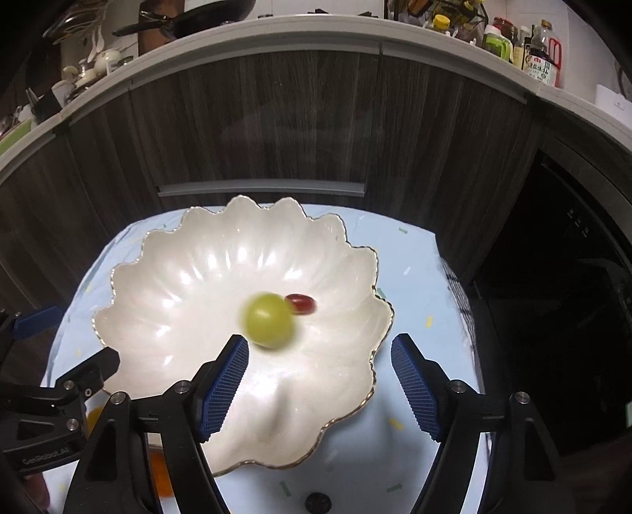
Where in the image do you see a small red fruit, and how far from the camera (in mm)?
(301, 303), 240 mm

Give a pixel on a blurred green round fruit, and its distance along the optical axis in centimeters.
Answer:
(269, 319), 19.7 centimeters

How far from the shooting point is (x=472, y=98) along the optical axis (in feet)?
1.091

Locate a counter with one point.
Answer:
[276, 28]

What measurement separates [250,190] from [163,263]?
36.6 cm

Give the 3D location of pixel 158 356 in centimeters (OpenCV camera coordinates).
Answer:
(-16.7, 8.6, 20.2)

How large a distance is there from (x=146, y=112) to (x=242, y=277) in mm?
535

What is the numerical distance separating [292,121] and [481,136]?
16.64 inches

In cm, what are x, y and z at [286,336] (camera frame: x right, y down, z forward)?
(-2.9, 5.7, 21.1)

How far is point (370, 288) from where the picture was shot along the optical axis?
0.680 ft

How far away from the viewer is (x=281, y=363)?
0.214 metres

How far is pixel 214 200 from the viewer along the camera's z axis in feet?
1.932

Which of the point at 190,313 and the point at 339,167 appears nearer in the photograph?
the point at 190,313

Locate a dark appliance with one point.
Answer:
[572, 297]

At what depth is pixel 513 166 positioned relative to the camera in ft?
1.377

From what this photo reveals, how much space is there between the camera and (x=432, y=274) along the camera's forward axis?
0.280 meters

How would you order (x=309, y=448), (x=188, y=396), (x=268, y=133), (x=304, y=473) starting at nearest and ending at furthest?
(x=188, y=396) → (x=309, y=448) → (x=304, y=473) → (x=268, y=133)

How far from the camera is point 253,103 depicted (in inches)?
15.89

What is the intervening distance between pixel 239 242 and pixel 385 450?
0.272 meters

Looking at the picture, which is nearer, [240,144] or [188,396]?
[188,396]

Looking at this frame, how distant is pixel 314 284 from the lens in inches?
10.32
